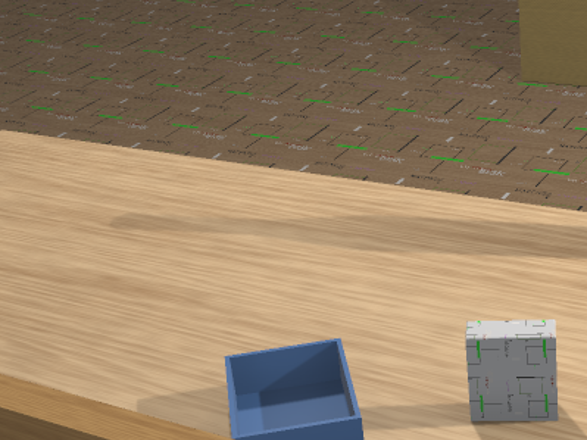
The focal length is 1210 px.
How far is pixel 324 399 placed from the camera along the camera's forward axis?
1143 mm

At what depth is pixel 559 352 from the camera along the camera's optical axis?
1171 mm

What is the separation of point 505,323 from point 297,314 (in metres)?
0.30

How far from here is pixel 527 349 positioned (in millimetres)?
1043

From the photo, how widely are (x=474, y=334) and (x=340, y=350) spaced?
0.14 m

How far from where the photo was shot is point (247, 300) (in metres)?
1.34

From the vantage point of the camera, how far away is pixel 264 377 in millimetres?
1162

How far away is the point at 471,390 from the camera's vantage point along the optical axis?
107.2 centimetres

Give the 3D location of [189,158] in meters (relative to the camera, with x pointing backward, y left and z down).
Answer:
(-1.749, 0.151, -0.089)

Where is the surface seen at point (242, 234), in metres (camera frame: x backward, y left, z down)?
(-1.498, 0.064, 0.018)

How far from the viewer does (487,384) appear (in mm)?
1066

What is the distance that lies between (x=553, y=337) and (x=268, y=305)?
388 millimetres

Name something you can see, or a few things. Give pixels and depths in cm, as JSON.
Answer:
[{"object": "tray", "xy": [296, 401], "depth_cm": 114.7}, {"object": "box", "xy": [512, 370], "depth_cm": 105.5}]

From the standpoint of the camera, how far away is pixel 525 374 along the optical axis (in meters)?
1.05
